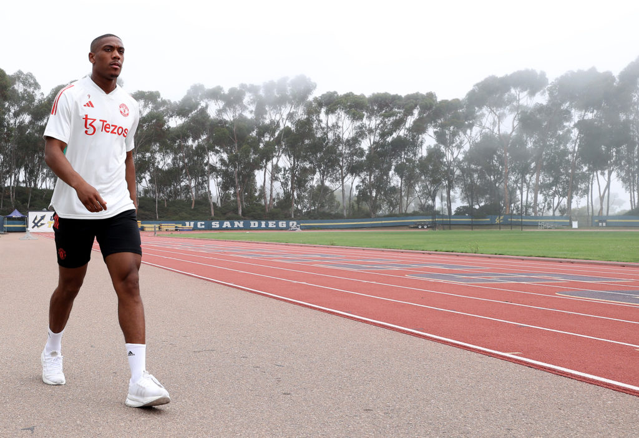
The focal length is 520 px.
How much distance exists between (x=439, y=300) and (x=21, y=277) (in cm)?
812

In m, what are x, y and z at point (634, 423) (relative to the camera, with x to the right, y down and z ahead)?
(1.65, 1.07, 2.70)

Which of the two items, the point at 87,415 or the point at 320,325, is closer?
the point at 87,415

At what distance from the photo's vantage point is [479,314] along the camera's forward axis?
6.10 m

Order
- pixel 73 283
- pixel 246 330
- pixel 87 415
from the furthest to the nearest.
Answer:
pixel 246 330, pixel 73 283, pixel 87 415

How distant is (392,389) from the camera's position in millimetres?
3326

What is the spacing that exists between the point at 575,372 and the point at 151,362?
3.11 metres

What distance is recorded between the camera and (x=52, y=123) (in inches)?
119

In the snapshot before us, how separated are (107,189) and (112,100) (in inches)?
22.6

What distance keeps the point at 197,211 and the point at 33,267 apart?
60357 mm

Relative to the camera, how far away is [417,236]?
119 ft

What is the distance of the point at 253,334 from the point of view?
16.7ft

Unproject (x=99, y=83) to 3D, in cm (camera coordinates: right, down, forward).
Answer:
(-138, -85, 326)

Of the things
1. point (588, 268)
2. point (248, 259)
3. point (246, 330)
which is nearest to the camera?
point (246, 330)

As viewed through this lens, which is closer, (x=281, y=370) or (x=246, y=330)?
(x=281, y=370)

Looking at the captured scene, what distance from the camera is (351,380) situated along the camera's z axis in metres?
3.53

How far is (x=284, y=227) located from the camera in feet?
207

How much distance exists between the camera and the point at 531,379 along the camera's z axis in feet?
11.6

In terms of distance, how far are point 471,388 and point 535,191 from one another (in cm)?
7252

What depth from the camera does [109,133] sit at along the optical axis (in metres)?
3.19

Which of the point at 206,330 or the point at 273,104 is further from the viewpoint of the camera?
the point at 273,104

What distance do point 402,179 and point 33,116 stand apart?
47428 millimetres

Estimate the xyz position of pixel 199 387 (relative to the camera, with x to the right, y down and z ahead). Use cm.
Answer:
(-77, 109, 334)
